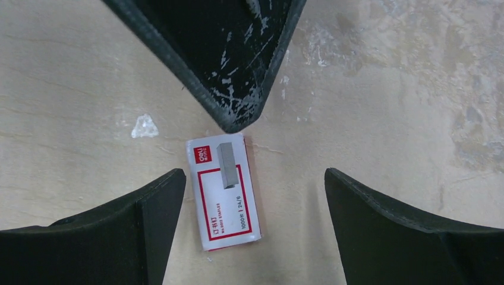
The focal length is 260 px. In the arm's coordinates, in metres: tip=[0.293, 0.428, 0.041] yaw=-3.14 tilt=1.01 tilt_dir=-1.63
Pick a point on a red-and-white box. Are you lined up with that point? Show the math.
Red-and-white box: at (226, 211)
Where the gripper would land if lowered vertically: (252, 173)
Error right in the image ≈ -0.015 m
Error up in the image ≈ -0.024 m
Image right, in the arm's axes = (cos(yaw), sin(yaw)) = (cos(-3.14), sin(-3.14)) = (-1.000, -0.002)
Image up, in the arm's axes = (-sin(yaw), cos(yaw)) = (0.002, -1.000)
Move = error right × image right + error up × image up = -0.015 × (-1.000, -0.002) + (-0.024) × (0.002, -1.000) = (0.015, 0.024) m
New position = tip + move = (0.293, 0.428) + (0.015, 0.024) = (0.308, 0.452) m
Length of the move = √(0.015² + 0.024²) = 0.028 m
Lined up (within 0.02 m)? 0.028 ≥ 0.02, so no
